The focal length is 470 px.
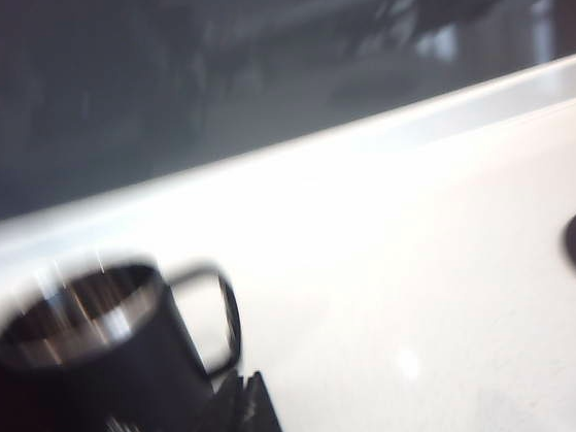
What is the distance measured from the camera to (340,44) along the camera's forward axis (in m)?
0.53

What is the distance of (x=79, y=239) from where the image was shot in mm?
535

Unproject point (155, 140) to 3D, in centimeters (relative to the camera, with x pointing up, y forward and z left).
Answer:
(8.4, 52.6, 14.9)

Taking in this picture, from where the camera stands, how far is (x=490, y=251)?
0.36 metres

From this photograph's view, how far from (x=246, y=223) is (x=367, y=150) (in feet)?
0.56

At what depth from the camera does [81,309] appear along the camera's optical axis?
25.4 centimetres

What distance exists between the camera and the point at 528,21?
556mm

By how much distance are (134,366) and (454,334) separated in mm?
194

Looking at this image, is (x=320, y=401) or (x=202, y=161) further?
(x=202, y=161)

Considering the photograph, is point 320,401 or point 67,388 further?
point 320,401

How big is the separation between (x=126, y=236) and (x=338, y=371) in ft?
1.10

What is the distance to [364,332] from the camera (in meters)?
0.31

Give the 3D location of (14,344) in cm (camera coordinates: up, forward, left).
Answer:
(-6.0, 22.2, 12.8)

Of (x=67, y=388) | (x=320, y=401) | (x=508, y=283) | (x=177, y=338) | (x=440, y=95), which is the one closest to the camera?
(x=67, y=388)

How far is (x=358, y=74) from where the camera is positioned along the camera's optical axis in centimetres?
54.1

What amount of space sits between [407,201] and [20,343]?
1.149ft

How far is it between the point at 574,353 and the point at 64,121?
0.50m

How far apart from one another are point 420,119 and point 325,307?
303 mm

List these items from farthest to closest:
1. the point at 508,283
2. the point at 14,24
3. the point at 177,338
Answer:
the point at 14,24
the point at 508,283
the point at 177,338

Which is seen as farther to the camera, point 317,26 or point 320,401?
point 317,26

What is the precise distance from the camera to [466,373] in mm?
266

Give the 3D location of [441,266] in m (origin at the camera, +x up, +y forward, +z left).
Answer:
(-0.039, 0.358, -0.117)

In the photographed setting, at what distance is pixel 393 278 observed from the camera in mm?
358
